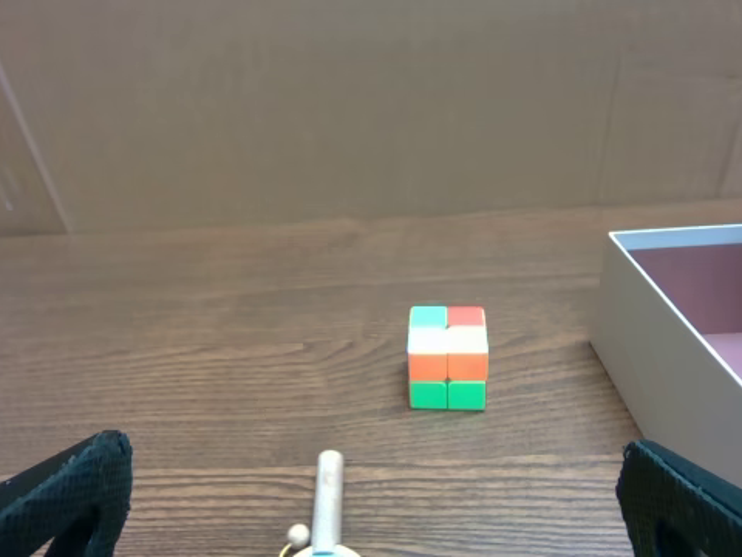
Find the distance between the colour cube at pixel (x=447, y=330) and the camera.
321 mm
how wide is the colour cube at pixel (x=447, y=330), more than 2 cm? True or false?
True
